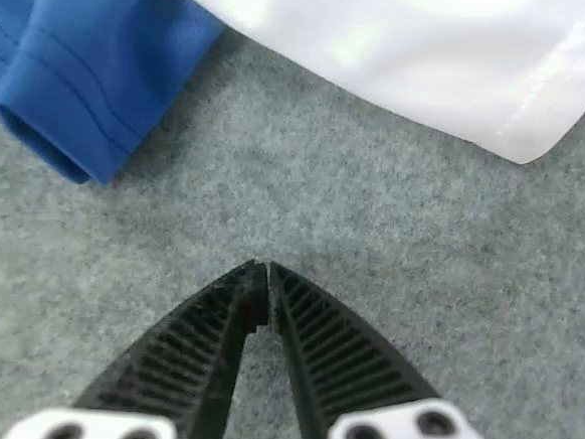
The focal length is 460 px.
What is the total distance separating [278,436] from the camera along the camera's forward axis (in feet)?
0.434

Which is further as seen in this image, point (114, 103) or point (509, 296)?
point (509, 296)

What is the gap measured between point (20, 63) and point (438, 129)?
105 mm

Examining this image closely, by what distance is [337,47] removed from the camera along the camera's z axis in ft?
0.385

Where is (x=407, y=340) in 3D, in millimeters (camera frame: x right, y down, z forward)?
(34, 36, 137)

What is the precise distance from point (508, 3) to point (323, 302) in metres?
0.087

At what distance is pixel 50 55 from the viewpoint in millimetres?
88

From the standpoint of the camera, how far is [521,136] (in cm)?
13.2

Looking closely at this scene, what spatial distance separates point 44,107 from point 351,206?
83 millimetres

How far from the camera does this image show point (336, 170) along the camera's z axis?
0.136 meters

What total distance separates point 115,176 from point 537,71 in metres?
0.119

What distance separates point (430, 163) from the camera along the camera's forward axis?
0.457 feet

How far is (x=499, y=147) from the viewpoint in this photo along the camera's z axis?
136 millimetres

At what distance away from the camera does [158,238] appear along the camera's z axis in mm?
130

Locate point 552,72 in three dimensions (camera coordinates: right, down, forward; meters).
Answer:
(0.070, -0.039, 0.123)

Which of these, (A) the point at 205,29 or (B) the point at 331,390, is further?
(A) the point at 205,29

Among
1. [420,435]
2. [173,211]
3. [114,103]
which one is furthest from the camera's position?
[173,211]

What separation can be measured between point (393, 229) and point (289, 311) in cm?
4.7

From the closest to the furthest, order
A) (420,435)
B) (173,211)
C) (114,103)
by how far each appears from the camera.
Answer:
1. (420,435)
2. (114,103)
3. (173,211)

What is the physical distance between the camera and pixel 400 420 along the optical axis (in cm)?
7.6

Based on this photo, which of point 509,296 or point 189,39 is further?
point 509,296

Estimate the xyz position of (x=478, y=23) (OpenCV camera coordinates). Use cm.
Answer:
(4.7, -4.9, 11.4)

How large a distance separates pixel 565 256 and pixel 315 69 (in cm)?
9.7
